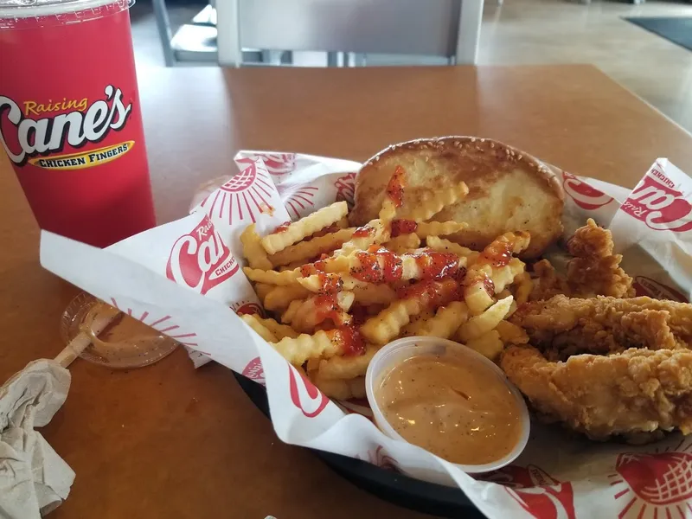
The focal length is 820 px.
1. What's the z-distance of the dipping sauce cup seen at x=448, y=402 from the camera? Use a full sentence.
The camera is separated from the dipping sauce cup seen at x=448, y=402 by 12.2 in.
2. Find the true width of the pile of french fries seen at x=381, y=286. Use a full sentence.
The width of the pile of french fries seen at x=381, y=286 is 4.4 in.
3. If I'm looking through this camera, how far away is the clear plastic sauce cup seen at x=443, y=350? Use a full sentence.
The estimated depth of the clear plastic sauce cup seen at x=443, y=350 from the camera is 13.0 in.
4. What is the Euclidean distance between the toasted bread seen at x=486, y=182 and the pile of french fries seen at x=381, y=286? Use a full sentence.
The estimated distance from the pile of french fries seen at x=381, y=286 to the toasted bread seen at x=486, y=182 is 3.8 in.
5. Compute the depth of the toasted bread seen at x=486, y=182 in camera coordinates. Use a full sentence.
The camera depth at the toasted bread seen at x=486, y=182 is 15.8 in.
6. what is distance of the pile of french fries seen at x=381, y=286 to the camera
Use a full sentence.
The pile of french fries seen at x=381, y=286 lies at roughly 13.3 in from the camera.
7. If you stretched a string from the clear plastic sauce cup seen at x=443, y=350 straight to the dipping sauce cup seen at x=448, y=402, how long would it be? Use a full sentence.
The distance separating the clear plastic sauce cup seen at x=443, y=350 and the dipping sauce cup seen at x=448, y=402 is roughly 1.0 in.
